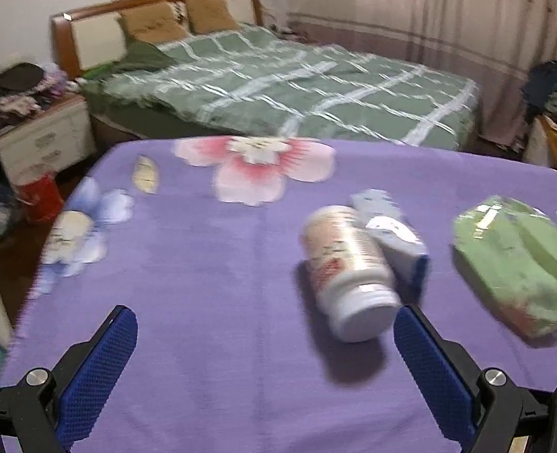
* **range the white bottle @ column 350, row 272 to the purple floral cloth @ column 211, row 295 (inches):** 3.7
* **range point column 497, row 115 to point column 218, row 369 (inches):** 123.4
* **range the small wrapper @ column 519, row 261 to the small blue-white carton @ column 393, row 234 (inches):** 4.4
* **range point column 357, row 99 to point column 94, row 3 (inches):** 75.3
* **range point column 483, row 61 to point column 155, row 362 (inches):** 124.8
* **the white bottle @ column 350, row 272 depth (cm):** 17.8
